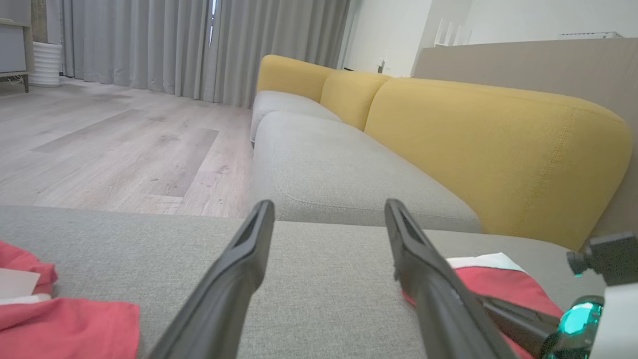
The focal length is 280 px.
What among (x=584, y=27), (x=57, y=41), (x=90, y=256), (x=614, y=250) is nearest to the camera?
(x=614, y=250)

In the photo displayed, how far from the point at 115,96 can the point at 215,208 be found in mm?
2253

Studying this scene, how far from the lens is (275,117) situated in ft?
4.36

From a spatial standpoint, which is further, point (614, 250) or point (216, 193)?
point (216, 193)

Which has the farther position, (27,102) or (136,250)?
(27,102)

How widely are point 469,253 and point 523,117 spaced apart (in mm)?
508

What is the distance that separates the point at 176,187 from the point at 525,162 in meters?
1.24

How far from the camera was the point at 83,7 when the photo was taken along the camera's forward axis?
277.6cm

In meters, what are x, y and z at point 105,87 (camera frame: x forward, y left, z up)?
(2.870, 2.176, 0.938)

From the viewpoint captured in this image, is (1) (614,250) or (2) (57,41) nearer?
(1) (614,250)

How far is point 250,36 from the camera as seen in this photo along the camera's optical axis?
10.520 ft

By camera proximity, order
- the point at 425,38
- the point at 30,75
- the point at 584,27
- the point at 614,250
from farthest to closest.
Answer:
the point at 30,75
the point at 425,38
the point at 584,27
the point at 614,250

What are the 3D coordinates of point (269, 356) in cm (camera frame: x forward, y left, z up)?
(19.5, 3.5, -12.6)

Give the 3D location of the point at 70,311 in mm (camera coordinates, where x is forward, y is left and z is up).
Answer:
(158, 144, -76)

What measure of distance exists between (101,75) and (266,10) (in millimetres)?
1917

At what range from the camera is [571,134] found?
2.008 feet

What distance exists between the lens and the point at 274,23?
3205 mm

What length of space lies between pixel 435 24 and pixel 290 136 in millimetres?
1378

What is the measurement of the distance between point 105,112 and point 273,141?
179.0cm

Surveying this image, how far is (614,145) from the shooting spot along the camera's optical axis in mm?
630

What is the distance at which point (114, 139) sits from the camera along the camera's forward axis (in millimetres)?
1568

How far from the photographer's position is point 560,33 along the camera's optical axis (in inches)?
45.88

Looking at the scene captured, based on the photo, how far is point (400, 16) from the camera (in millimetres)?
2038
